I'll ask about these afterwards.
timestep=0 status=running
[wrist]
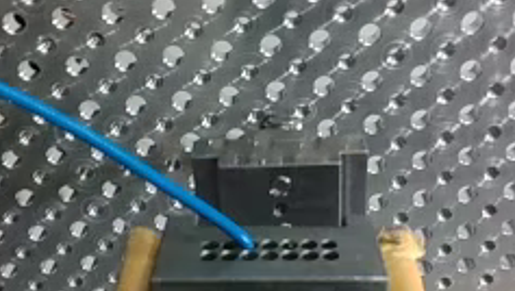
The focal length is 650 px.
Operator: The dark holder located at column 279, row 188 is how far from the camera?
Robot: Around 14.6 centimetres
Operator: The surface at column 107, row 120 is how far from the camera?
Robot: Around 28.1 centimetres
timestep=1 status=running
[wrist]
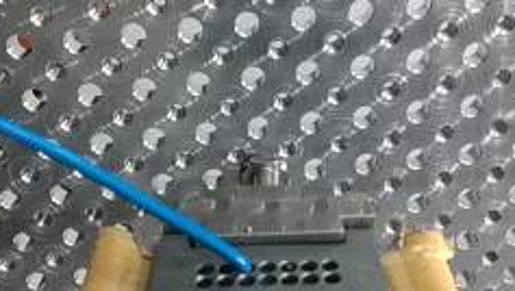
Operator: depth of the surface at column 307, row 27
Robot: Around 22.9 centimetres
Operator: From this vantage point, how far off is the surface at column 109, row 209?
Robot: Around 26.0 centimetres
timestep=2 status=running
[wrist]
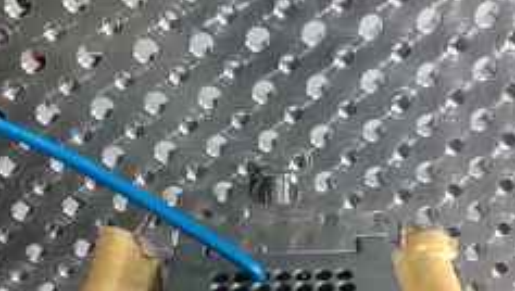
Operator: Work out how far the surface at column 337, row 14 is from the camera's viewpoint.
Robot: Around 22.6 centimetres
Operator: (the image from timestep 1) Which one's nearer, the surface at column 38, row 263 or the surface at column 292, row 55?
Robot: The surface at column 292, row 55
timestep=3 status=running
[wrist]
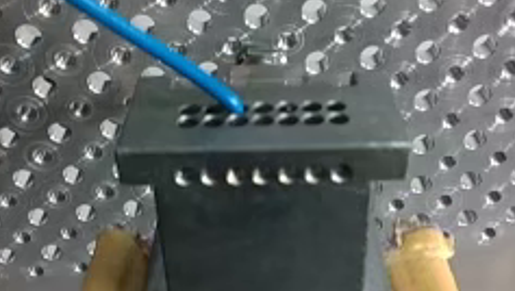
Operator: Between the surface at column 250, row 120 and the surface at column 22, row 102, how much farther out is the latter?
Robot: Around 15.3 centimetres
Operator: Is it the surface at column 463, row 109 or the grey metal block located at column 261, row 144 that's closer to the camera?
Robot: The grey metal block located at column 261, row 144
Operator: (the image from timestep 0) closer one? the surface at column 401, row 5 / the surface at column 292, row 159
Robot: The surface at column 292, row 159
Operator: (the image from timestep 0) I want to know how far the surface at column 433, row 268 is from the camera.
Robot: Around 31.3 centimetres
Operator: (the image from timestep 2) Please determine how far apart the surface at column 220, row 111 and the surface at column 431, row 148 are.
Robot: Around 8.1 centimetres
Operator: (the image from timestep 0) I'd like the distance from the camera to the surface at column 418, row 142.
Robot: Around 28.2 centimetres
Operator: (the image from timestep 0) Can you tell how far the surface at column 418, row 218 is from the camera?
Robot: Around 29.9 centimetres
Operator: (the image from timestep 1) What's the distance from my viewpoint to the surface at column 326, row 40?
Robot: Around 23.1 centimetres
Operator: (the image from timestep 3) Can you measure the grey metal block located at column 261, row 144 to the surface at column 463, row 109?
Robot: Around 18.0 centimetres
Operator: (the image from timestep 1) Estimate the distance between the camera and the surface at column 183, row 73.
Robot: Around 23.6 centimetres
